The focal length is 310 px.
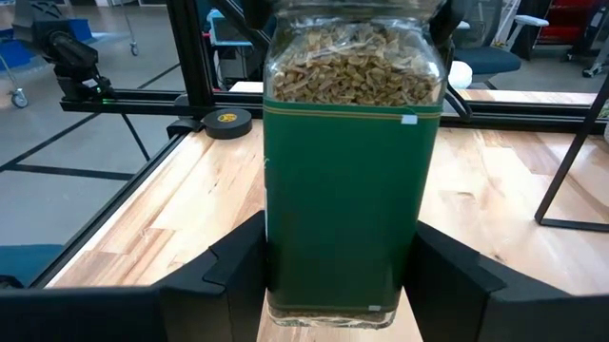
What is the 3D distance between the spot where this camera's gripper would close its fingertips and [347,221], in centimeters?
3.0

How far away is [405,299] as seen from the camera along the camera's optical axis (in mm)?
255

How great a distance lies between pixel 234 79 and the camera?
259.4cm

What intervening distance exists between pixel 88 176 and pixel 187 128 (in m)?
1.831

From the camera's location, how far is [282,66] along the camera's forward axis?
6.7 cm

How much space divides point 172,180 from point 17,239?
5.465 feet

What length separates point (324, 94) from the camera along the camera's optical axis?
68 millimetres

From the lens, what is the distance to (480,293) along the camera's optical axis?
0.199 feet

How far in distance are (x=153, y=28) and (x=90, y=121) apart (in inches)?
118.32

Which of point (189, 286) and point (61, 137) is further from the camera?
point (61, 137)

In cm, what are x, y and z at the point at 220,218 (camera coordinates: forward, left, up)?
(33.7, 9.3, -5.0)

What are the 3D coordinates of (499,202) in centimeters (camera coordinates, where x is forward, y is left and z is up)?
(34.9, -22.1, -3.4)

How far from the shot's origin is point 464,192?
36.6 cm

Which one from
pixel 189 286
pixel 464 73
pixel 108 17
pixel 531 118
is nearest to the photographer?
pixel 189 286

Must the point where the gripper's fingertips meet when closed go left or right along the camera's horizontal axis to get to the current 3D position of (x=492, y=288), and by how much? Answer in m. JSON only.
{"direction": "right", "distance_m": 0.026}

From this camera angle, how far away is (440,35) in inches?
3.09

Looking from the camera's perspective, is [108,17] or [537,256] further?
[108,17]

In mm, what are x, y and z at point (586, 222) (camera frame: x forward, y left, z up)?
(319, -294, -52)

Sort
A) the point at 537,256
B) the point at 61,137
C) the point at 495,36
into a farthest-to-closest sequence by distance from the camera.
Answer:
the point at 495,36 → the point at 61,137 → the point at 537,256

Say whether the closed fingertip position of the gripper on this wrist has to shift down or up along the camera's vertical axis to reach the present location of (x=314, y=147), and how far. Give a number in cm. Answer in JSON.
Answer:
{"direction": "up", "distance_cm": 2.4}

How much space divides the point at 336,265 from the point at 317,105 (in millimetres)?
44

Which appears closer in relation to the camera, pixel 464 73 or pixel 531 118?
pixel 531 118

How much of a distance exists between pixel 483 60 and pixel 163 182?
2.491 meters

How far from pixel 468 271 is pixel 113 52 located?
481.6 centimetres

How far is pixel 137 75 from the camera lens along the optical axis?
127.03 inches

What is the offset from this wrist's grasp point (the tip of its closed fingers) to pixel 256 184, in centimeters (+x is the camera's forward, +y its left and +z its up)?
(27.7, 7.1, 0.4)

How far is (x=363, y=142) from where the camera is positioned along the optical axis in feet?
0.232
